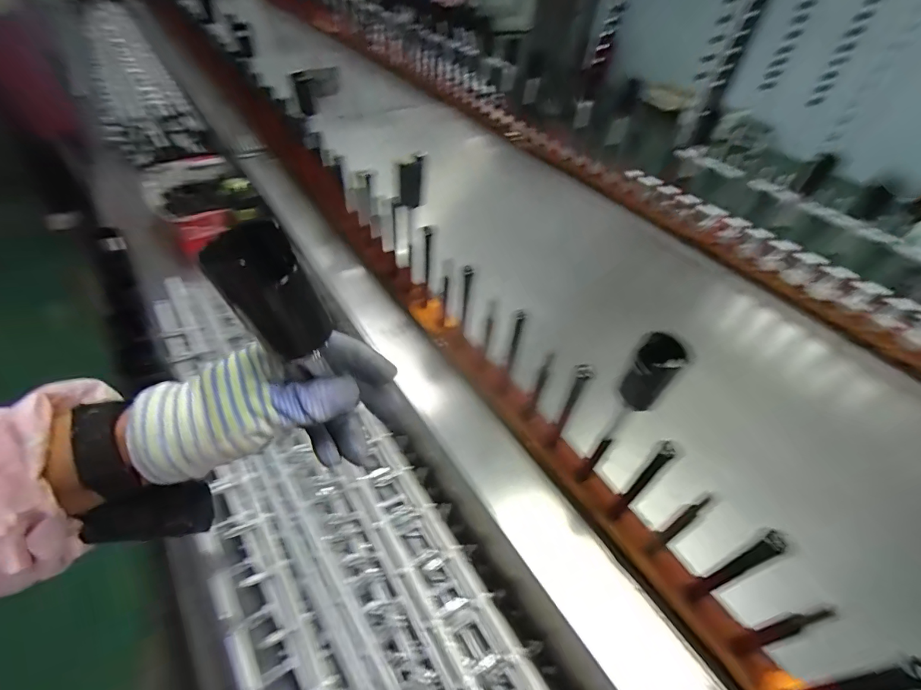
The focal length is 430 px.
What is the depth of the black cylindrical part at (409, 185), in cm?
60.8
